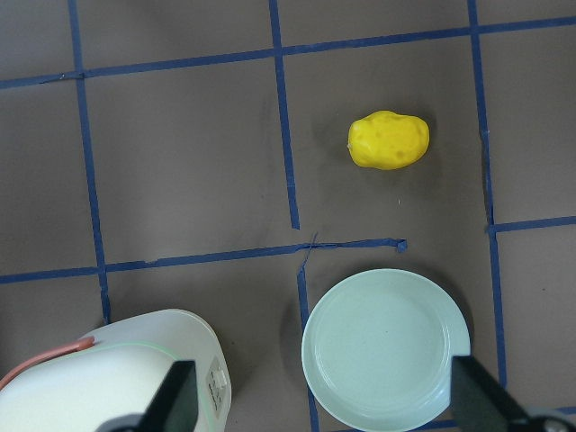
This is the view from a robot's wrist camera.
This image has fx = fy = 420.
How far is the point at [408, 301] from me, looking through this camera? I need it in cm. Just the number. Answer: 50.8
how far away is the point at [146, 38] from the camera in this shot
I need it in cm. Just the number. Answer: 50.6
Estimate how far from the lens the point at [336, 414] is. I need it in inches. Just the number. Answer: 19.7
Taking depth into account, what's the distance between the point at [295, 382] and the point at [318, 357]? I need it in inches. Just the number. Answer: 1.9
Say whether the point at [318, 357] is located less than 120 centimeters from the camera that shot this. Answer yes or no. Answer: Yes
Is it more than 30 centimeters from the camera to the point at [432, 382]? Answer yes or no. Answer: Yes
